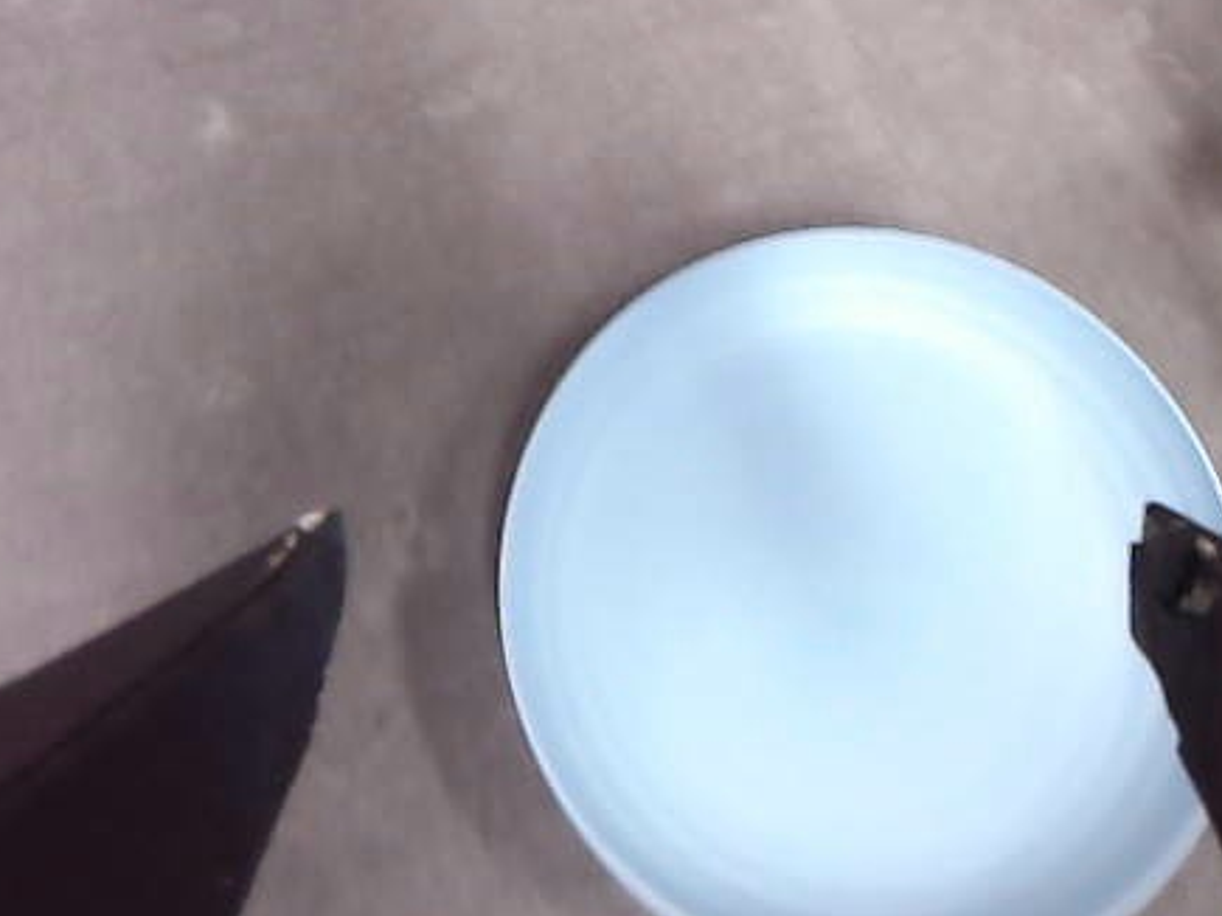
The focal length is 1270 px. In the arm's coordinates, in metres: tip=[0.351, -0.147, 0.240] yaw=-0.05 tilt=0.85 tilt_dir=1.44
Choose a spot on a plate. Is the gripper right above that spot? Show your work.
Plate: at (841, 706)
Spot straight below the gripper: (667, 803)
Offset right in the picture ≈ 0.047 m
Offset up in the picture ≈ 0.023 m
Picture right, in the arm's axes = (cos(yaw), sin(yaw)) = (cos(-0.05), sin(-0.05)) = (0.999, -0.050)
Picture up, in the arm's axes = (-sin(yaw), cos(yaw)) = (0.050, 0.999)
Move = offset right · picture right + offset up · picture up = 0.047 · (0.999, -0.050) + 0.023 · (0.050, 0.999) = (0.048, 0.021) m
New position = tip + move = (0.351, -0.147) + (0.048, 0.021) = (0.399, -0.126) m
Length of the move = √(0.048² + 0.021²) = 0.052 m
Lined up (within 0.02 m)? 0.052 ≥ 0.02, so no
